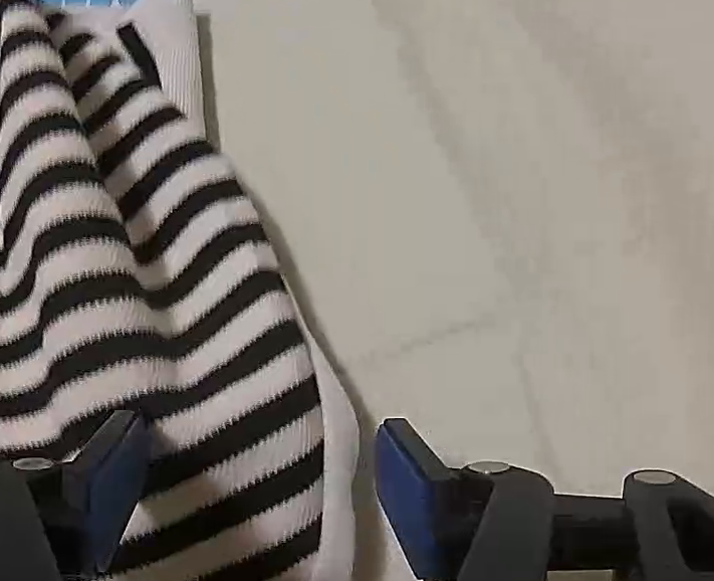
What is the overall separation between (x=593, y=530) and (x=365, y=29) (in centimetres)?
22.1

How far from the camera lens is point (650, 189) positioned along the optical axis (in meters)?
0.225

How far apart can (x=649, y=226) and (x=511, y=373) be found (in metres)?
0.065

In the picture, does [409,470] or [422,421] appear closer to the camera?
[409,470]

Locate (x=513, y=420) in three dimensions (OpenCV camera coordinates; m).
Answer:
(0.044, 0.036, 0.203)

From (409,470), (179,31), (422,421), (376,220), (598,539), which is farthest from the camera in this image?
(179,31)

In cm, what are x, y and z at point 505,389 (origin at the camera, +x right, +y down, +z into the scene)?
(4.2, 2.8, 20.7)

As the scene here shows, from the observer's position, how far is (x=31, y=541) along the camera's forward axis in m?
0.073

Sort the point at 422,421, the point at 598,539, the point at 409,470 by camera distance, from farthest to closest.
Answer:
the point at 422,421
the point at 409,470
the point at 598,539

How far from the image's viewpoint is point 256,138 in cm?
25.4

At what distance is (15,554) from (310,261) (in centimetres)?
16.8

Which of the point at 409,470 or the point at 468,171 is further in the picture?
the point at 468,171

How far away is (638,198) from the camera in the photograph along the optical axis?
22.5 centimetres

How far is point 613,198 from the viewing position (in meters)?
0.226

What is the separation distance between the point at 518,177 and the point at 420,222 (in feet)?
0.115

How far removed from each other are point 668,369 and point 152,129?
16.5 cm

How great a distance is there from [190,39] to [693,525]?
0.248 m

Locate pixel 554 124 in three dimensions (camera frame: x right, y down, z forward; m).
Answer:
(0.066, -0.054, 0.239)

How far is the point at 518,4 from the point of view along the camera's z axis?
262 millimetres

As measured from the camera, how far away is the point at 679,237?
0.218 metres

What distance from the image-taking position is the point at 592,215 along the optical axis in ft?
0.737

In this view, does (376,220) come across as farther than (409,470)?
Yes

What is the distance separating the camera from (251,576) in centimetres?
15.5
